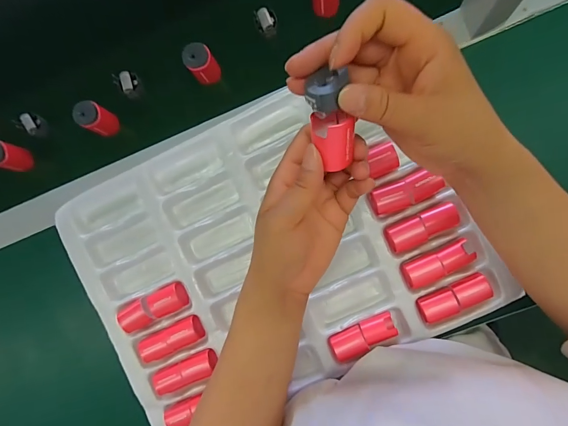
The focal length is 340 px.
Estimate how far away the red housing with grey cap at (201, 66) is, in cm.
39.1
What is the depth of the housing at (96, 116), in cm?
40.3
